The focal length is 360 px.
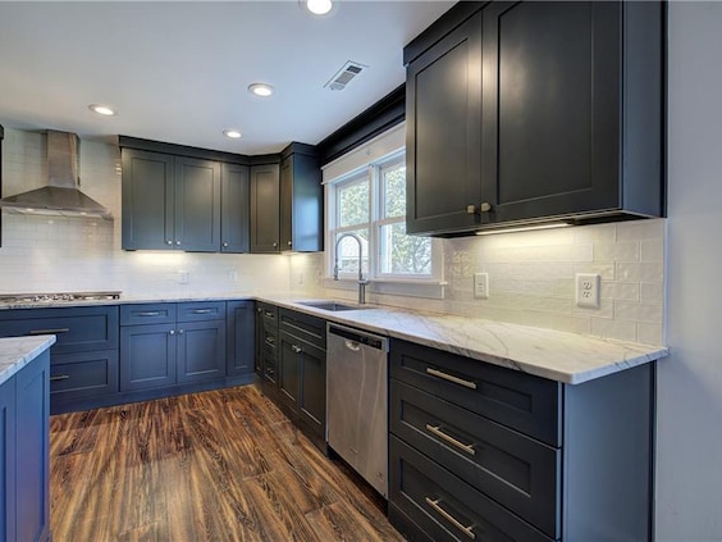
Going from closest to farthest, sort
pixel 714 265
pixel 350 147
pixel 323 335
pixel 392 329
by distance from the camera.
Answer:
pixel 714 265 < pixel 392 329 < pixel 323 335 < pixel 350 147

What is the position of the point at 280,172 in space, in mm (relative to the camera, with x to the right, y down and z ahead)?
(-852, -1036, 3790)

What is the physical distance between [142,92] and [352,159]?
1.59 m

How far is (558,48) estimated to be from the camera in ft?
4.24

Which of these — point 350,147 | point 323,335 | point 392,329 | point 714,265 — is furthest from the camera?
point 350,147

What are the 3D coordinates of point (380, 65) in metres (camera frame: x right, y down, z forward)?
(0.11, -1.21, 2.16)

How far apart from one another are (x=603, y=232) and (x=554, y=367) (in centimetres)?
74

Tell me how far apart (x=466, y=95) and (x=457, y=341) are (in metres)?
1.08

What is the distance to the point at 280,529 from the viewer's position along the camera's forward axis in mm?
1616

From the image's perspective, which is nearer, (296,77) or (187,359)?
(296,77)

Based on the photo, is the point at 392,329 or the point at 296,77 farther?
the point at 296,77

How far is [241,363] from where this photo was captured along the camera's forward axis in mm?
3536

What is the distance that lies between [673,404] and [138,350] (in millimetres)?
3510

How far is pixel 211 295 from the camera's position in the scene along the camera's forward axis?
3705 mm

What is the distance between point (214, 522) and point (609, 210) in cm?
204

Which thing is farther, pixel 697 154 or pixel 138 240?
pixel 138 240

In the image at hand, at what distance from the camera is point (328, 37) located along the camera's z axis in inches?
74.5

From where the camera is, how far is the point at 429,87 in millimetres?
1842

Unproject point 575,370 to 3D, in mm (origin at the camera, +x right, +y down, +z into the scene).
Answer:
(581, 273, 1018)

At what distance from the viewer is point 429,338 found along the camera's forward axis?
1.44m

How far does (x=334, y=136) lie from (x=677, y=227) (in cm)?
261

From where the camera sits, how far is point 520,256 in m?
1.81

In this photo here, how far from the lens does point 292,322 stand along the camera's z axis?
2.70 metres
